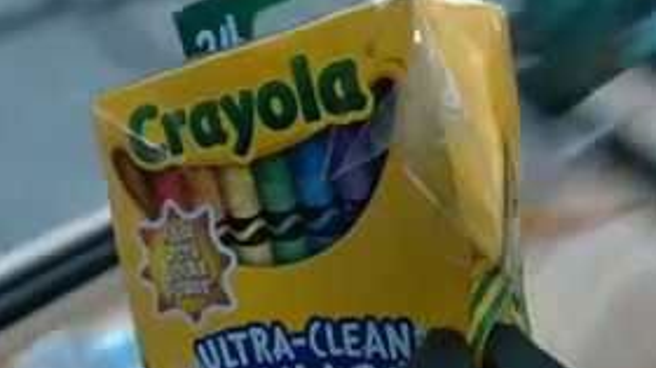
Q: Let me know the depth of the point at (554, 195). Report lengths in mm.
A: Judging by eye, the point at (554, 195) is 633 mm from the camera.
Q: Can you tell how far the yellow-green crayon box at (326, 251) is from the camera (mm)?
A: From where the picture was taken, the yellow-green crayon box at (326, 251) is about 114 mm away.
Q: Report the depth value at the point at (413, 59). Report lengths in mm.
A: Relative to the camera, the point at (413, 59) sits at a depth of 107 mm.
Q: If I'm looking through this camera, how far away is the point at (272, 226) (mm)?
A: The point at (272, 226) appears at a camera distance of 119 mm.
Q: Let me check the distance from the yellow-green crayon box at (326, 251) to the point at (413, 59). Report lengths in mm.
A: The real-world distance between the yellow-green crayon box at (326, 251) and the point at (413, 59) is approximately 31 mm.
